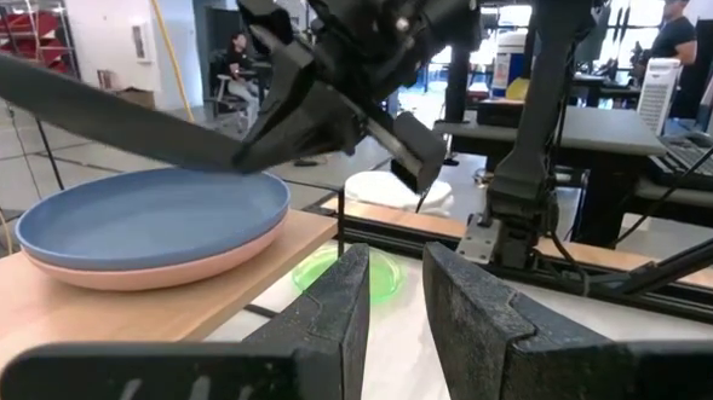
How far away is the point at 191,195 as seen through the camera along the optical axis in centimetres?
36.8

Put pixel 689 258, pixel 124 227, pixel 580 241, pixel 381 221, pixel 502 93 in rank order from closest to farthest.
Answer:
pixel 124 227, pixel 689 258, pixel 381 221, pixel 580 241, pixel 502 93

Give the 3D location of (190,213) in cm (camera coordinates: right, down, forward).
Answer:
(-14.6, 1.2, 34.7)

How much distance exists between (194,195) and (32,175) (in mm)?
3773

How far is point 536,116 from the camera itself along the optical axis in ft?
1.621

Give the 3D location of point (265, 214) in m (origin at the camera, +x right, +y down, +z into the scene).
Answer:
(-0.077, 0.012, 0.335)

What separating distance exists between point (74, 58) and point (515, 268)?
6.404 metres

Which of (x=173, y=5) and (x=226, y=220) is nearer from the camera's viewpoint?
(x=226, y=220)

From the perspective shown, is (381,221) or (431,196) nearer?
(381,221)

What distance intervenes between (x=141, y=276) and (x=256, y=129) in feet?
0.383

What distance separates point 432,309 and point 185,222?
29.2 centimetres

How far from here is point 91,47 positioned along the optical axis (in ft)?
16.839

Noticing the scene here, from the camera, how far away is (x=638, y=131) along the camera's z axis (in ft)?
2.759

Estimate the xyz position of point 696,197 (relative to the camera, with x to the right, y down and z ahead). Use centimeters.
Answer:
(63.7, -0.4, 71.7)

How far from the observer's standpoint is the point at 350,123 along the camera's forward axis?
0.826ft

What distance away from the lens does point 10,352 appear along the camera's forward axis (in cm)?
21.3

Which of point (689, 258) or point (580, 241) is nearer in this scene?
point (689, 258)

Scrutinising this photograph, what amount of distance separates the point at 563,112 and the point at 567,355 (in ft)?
1.763

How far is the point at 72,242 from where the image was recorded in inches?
11.54

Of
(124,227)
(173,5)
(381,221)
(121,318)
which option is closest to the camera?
(121,318)

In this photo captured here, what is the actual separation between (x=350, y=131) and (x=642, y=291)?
0.483 metres

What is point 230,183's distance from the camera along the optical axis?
0.376 meters

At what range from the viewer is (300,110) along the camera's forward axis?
0.257 meters
